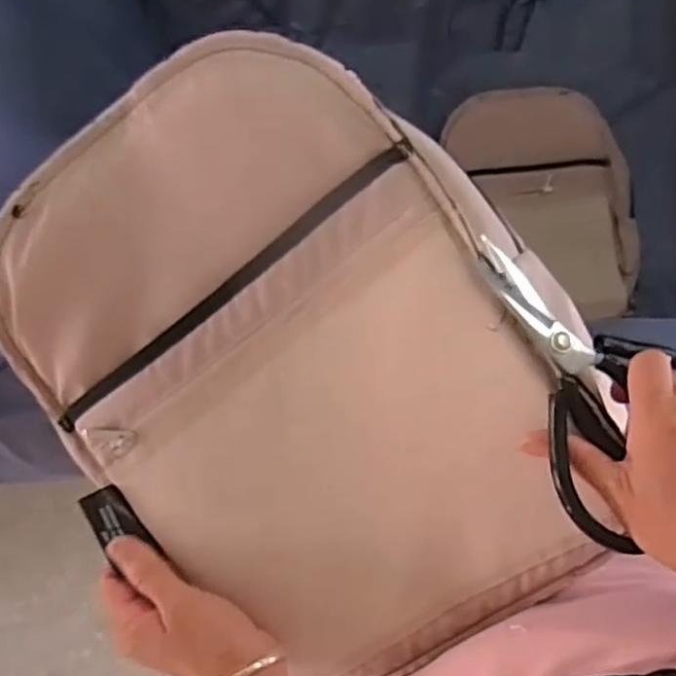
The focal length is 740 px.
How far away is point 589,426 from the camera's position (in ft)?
1.274

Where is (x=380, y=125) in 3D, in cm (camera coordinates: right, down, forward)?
(2.5, -11.1, 41.6)

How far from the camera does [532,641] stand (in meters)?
0.379

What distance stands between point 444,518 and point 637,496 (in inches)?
4.78

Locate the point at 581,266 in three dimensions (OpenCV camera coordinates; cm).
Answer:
(36.7, -10.0, 110.6)

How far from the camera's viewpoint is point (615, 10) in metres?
1.163

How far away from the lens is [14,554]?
4.109ft

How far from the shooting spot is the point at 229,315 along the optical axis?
443mm

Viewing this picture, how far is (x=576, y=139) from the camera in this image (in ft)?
3.673

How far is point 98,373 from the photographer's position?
461mm

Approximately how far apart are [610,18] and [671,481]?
3.324ft

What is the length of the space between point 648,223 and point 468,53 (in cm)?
38.0

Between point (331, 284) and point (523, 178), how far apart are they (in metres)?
0.775

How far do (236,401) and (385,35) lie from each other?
2.817 feet

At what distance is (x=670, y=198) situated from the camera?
3.821ft

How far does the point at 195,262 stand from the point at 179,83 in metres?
0.098

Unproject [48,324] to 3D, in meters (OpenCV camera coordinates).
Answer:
(-0.171, -0.005, 0.453)

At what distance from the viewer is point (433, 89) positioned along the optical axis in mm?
1160
